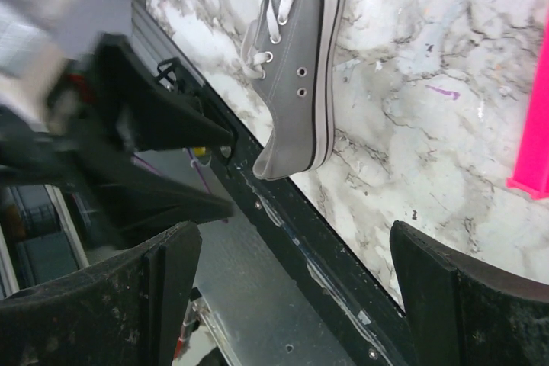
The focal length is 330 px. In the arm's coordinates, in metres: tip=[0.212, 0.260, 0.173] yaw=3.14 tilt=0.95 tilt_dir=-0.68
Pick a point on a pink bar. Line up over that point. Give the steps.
Pink bar: pixel (547, 113)
Spot straight below the gripper: (454, 160)
Offset right in the picture ≈ 0.057 m
Offset up in the picture ≈ 0.042 m
Picture right, in the arm's axes = (cos(yaw), sin(yaw)) = (cos(3.14), sin(3.14)) = (-1.000, 0.002)
Picture up, in the arm's axes = (-sin(yaw), cos(yaw)) = (-0.002, -1.000)
Move = offset right × picture right + offset up × picture up = 0.057 × (-1.000, 0.002) + 0.042 × (-0.002, -1.000) = (-0.057, -0.042) m
Target = tip + move = (0.212, 0.260) + (-0.057, -0.042) = (0.155, 0.218) m
Length of the move = √((-0.057)² + (-0.042)²) = 0.071 m
Lined up to begin with (within 0.02 m)? 0.071 ≥ 0.02, so no
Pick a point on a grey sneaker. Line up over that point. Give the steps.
Grey sneaker: pixel (288, 42)
Spot straight below the gripper: (454, 160)
Offset right in the picture ≈ -0.124 m
Offset up in the picture ≈ 0.089 m
Picture right, in the arm's axes = (cos(yaw), sin(yaw)) = (cos(3.14), sin(3.14)) = (-1.000, 0.002)
Picture up, in the arm's axes = (-sin(yaw), cos(yaw)) = (-0.002, -1.000)
Move = offset right × picture right + offset up × picture up = -0.124 × (-1.000, 0.002) + 0.089 × (-0.002, -1.000) = (0.124, -0.089) m
Target = tip + move = (0.212, 0.260) + (0.124, -0.089) = (0.336, 0.171) m
Length of the move = √(0.124² + (-0.089)²) = 0.153 m
Lined up to begin with (within 0.02 m)? 0.153 ≥ 0.02, so no
